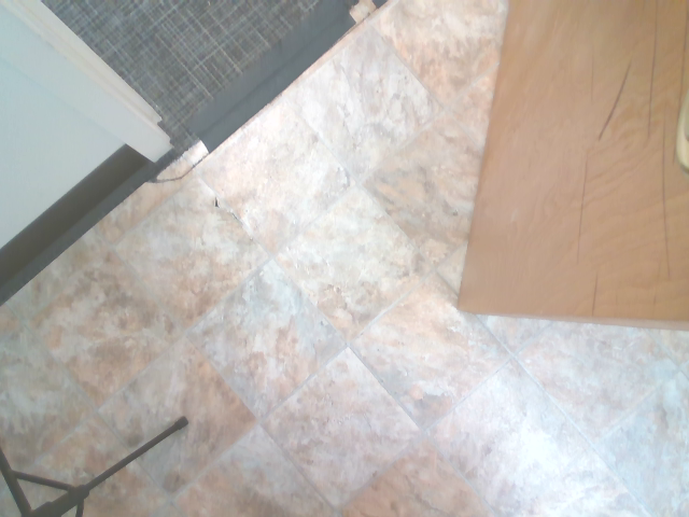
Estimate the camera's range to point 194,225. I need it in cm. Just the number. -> 110.6
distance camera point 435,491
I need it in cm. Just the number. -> 107.4
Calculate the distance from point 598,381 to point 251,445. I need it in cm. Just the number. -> 58.0
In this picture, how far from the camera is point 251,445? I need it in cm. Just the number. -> 108.3
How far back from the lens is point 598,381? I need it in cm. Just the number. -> 108.0
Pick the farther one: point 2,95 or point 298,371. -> point 298,371
